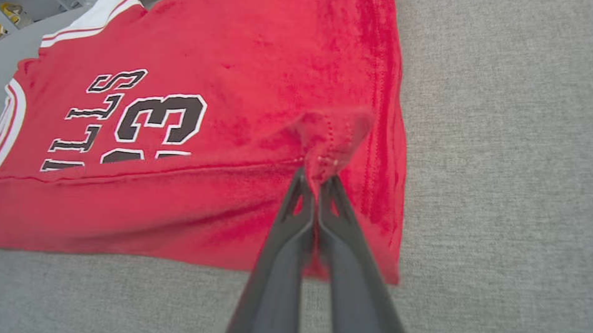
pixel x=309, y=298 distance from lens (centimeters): 16
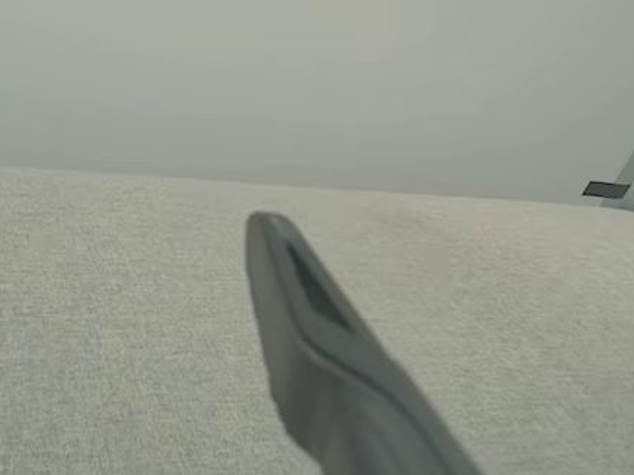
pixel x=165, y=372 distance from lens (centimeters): 30
